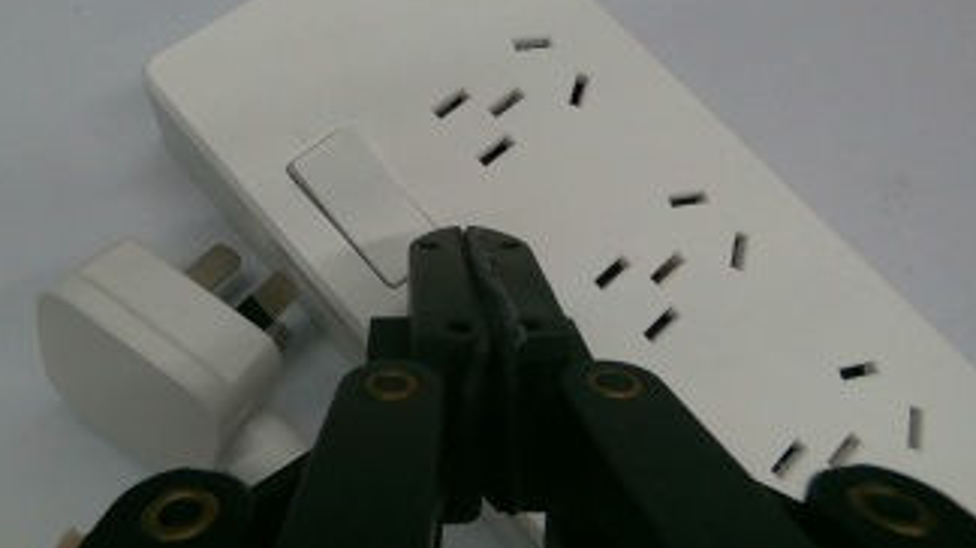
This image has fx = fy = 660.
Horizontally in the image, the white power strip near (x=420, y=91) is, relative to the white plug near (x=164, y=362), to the right.
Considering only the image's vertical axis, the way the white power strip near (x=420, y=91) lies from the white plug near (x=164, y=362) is up.
